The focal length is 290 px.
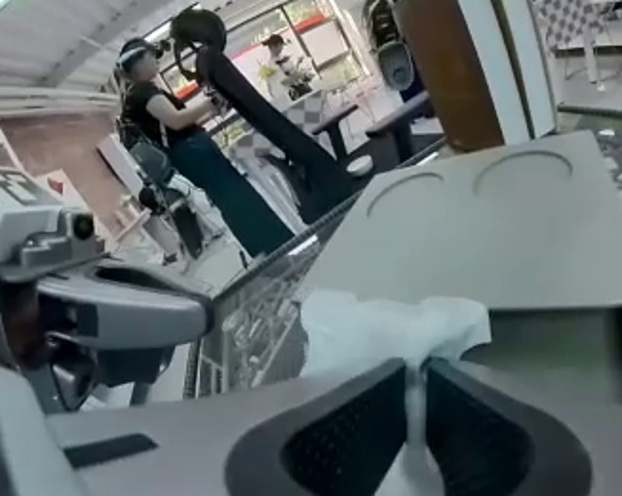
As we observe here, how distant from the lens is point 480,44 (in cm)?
19.6

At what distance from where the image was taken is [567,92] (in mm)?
1394

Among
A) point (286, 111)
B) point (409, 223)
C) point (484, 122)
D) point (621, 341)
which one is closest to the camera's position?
point (621, 341)

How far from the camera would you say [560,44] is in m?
1.112

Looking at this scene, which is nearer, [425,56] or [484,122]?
[484,122]

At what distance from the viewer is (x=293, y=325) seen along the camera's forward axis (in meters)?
0.235

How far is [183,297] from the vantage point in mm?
179

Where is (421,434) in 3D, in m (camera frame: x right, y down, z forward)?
(0.038, 0.077, 0.100)

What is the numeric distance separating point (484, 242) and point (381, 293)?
2.96 inches

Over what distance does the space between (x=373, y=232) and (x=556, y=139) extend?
0.183 m

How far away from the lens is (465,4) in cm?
18.0

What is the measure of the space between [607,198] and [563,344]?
0.313 feet

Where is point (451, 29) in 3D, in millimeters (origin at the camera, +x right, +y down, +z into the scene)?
(122, -219, 212)

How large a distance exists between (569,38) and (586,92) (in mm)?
445

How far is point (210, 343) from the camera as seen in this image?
15.56 inches

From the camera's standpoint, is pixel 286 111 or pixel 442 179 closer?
pixel 442 179

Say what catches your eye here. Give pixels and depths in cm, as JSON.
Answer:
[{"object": "crumpled white tissue", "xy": [383, 325], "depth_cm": 11.6}]

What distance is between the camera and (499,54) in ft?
0.657
